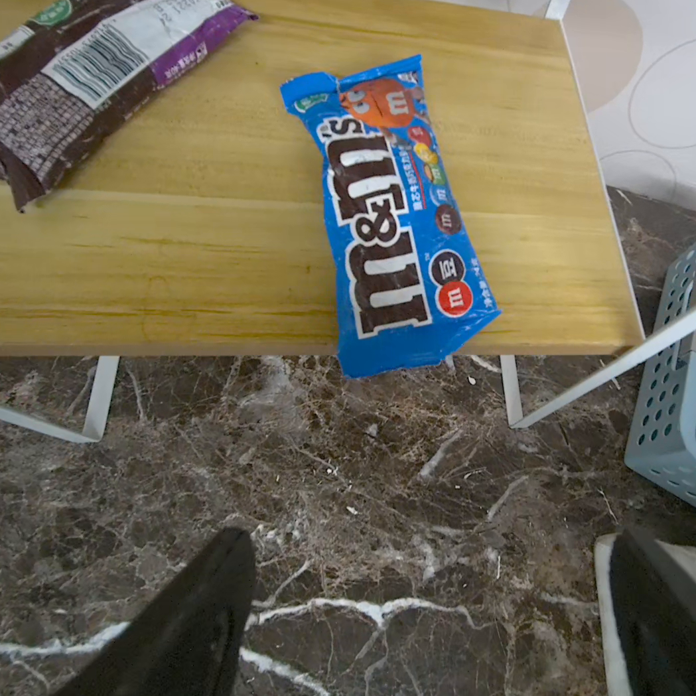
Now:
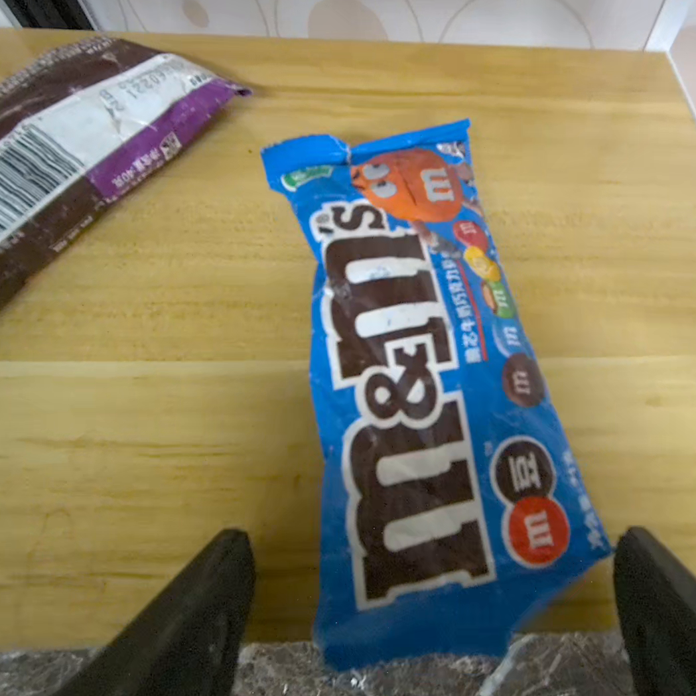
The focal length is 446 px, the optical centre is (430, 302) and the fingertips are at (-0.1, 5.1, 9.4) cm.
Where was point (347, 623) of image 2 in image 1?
[354, 344]
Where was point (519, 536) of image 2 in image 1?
[444, 301]
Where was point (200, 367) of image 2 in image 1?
[238, 202]
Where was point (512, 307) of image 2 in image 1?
[444, 179]
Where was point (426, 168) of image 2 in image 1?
[390, 92]
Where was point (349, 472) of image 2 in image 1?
[349, 268]
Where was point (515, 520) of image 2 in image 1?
[443, 293]
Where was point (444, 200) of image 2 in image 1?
[402, 113]
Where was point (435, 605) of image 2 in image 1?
[399, 335]
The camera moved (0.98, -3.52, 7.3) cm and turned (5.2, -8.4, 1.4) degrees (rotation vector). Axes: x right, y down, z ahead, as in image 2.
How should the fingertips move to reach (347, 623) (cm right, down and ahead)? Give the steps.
In image 1: (354, 344)
Lens distortion: small
Without the rotation = (354, 344) rotated by (-5.2, 8.4, -1.4) degrees = (421, 386)
Parallax in y = 386 - 623 = -237 px
Pixels from centre = 386 - 302 = 84 px
Depth = (focal length * move down - pixels from centre * move ahead) / parallax = (446 * (-3.52) - 84 * 7.3) / (-237) = (-1569.92 - 613.2) / (-237) = -2183.12 / (-237) = 9.2 cm
Right of the camera ≈ -1.7 cm
Down from the camera ≈ 6.2 cm
Offset = (right, down, depth) - fingertips = (-1.7, 6.2, 9.2) - (-0.1, 5.1, 9.4) = (-1.6, 1.1, -0.2) cm
Between the fingers? yes
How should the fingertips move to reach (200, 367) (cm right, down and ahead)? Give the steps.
In image 1: (238, 202)
Lens distortion: small, but non-square pixels can throw off triangulation
Estimated depth ≈ 11.6 cm
Right of the camera = (x - centre x) * depth / focal length = (200 - 430) * 11.6 / 446 = -6.0 cm
Down from the camera = (y - centre y) * depth / focal length = (367 - 302) * 11.6 / 446 = 1.7 cm
Offset = (right, down, depth) - fingertips = (-6.0, 1.7, 11.6) - (-0.1, 5.1, 9.4) = (-5.9, -3.4, 2.2) cm
Between the fingers? no
